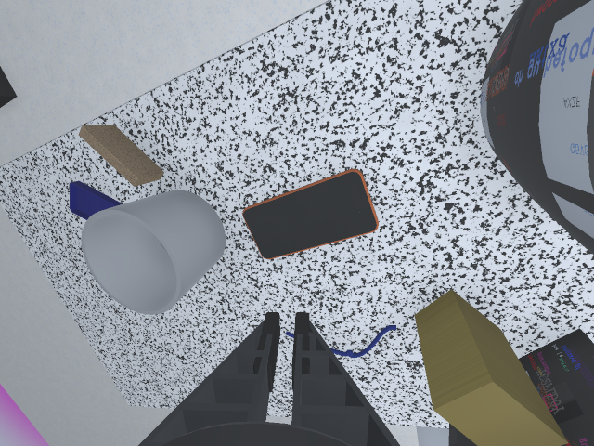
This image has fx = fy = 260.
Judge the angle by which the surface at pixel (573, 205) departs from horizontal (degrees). 87°
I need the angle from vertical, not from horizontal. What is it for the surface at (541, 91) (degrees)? 6°
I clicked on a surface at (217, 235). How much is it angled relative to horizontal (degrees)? 87°
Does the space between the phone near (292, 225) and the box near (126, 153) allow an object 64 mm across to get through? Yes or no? yes
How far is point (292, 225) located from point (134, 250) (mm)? 211 mm
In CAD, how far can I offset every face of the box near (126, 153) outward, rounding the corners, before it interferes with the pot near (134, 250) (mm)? 15 mm
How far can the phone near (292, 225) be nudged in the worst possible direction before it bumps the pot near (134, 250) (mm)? 36 mm
